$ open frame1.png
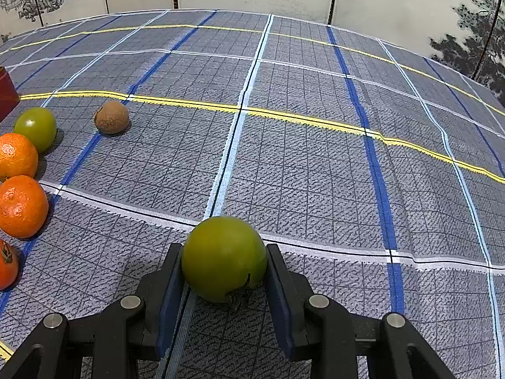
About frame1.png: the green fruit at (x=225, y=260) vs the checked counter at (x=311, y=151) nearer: the green fruit
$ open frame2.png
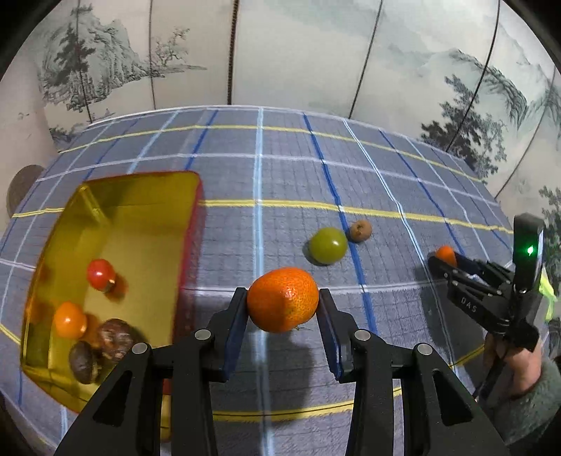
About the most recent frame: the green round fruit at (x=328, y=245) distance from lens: 7.6in
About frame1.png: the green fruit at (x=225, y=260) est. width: 1.4in
